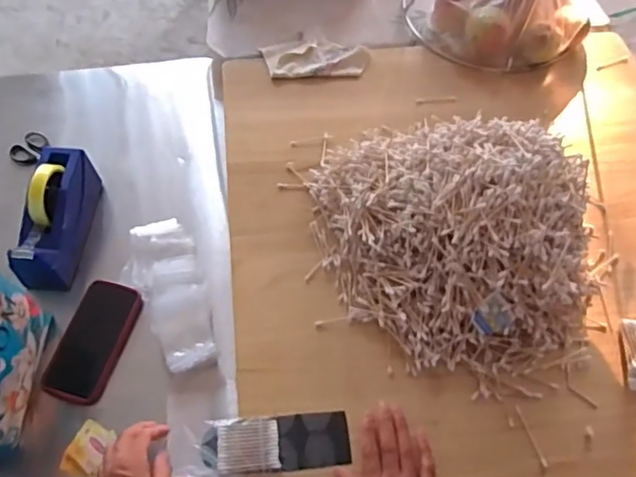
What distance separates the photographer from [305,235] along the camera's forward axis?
0.839 metres

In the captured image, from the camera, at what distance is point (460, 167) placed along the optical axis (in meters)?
0.751

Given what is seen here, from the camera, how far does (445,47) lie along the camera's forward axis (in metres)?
1.068

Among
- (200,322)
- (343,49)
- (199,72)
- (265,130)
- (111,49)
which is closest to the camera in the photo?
(200,322)

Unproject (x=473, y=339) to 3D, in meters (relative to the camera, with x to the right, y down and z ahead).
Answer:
(0.202, 0.130, 0.742)

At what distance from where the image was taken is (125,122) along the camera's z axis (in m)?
1.137

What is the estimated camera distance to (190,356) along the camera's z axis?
2.525ft

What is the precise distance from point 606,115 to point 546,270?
481 millimetres

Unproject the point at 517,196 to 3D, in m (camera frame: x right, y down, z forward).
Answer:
(0.257, -0.057, 0.724)

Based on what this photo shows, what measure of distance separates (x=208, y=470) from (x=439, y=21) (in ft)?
2.907

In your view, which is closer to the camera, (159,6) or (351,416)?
(351,416)

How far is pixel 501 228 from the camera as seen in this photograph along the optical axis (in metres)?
0.714

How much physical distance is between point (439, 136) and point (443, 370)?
0.331m

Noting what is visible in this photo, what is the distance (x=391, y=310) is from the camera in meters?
0.756

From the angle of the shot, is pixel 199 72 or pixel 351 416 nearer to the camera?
pixel 351 416

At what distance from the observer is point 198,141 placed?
49.12 inches

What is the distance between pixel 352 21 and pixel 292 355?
2.335 ft

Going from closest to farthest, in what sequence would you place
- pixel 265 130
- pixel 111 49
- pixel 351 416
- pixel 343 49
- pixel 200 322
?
pixel 351 416 < pixel 200 322 < pixel 265 130 < pixel 343 49 < pixel 111 49

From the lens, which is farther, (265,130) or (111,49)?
(111,49)

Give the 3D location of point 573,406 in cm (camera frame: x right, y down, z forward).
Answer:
(32.2, 20.9, 73.0)

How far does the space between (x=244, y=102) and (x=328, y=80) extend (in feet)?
0.544

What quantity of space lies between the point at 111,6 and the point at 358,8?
121.1cm

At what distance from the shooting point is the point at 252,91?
0.985 meters
